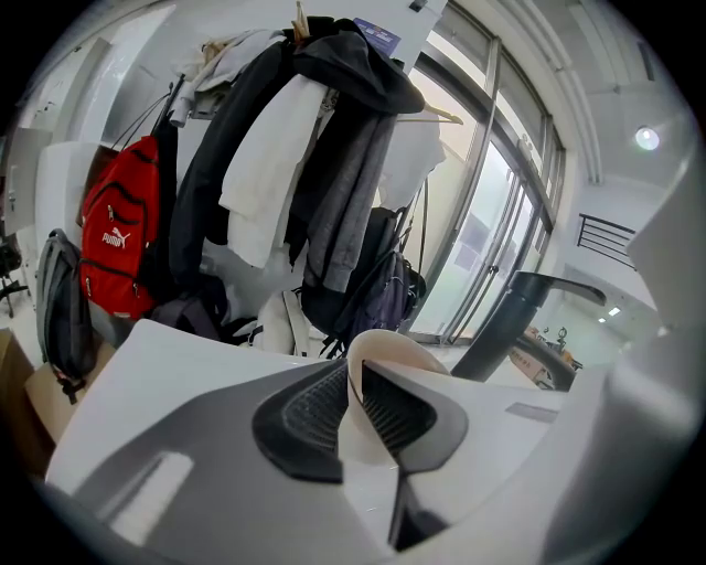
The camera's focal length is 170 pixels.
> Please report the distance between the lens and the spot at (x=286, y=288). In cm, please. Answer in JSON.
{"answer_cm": 77.1}
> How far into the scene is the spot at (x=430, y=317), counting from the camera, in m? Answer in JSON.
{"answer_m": 1.731}
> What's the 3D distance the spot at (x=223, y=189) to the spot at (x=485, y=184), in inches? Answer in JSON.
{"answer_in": 82.0}
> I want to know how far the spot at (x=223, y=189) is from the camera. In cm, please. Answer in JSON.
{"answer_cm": 26.1}
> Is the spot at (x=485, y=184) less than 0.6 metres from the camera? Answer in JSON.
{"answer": false}
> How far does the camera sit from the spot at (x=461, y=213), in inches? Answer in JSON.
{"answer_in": 48.7}
